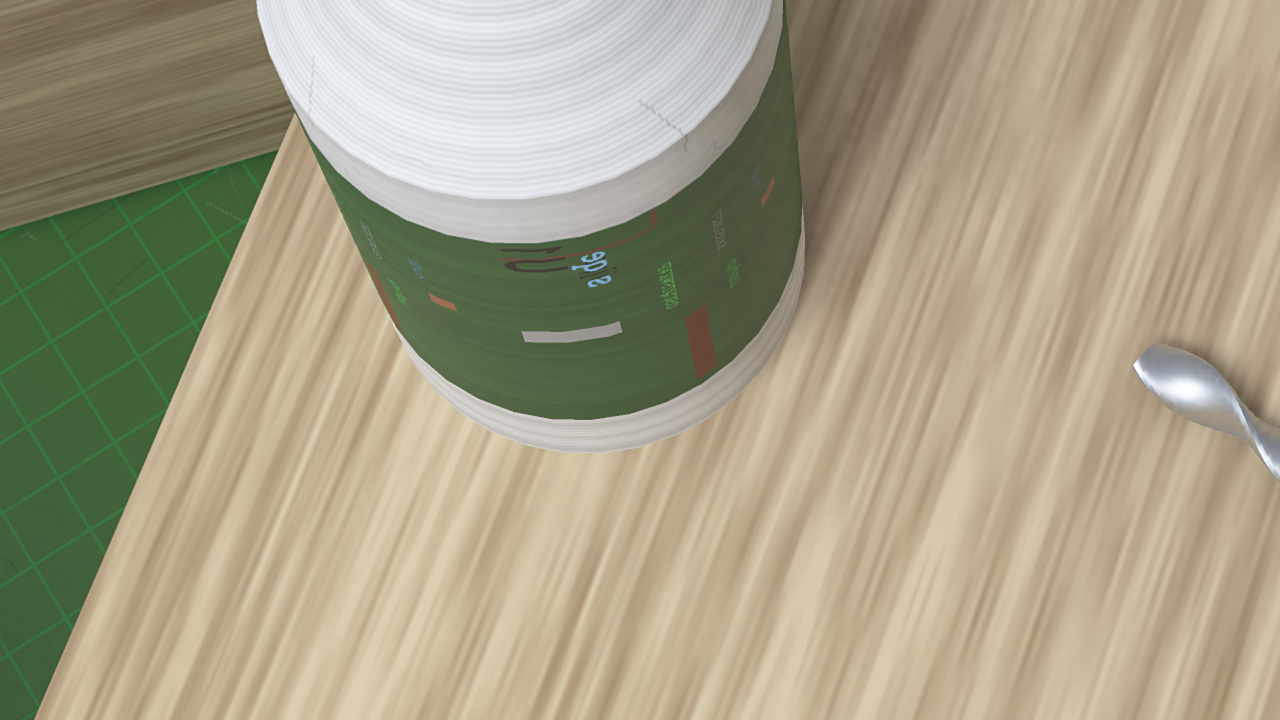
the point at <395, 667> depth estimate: 419 mm
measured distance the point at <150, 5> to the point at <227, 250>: 92 mm
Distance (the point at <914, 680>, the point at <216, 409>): 104 mm
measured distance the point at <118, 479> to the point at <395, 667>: 318 mm
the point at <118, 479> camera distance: 725 mm
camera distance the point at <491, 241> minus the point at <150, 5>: -312 mm
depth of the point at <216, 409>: 434 mm
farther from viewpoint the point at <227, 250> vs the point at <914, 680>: the point at <227, 250>
